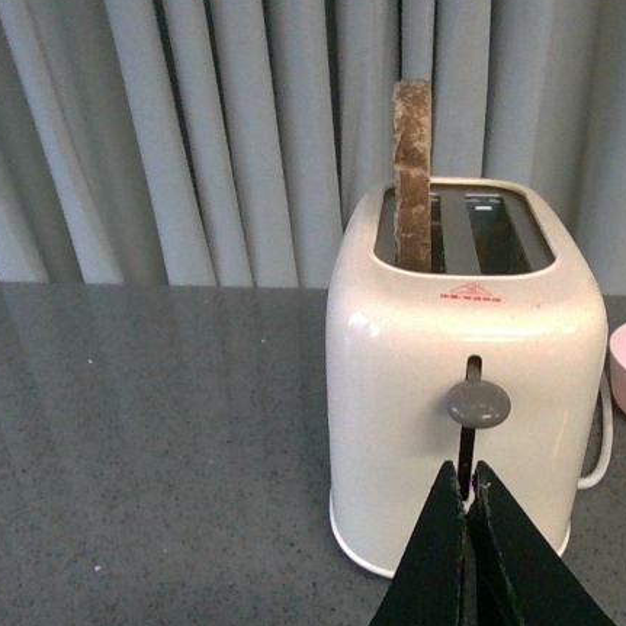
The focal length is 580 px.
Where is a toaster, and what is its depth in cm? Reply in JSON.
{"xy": [464, 362], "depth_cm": 22.8}
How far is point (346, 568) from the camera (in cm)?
31.7
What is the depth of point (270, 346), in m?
0.525
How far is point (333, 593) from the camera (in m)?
0.304
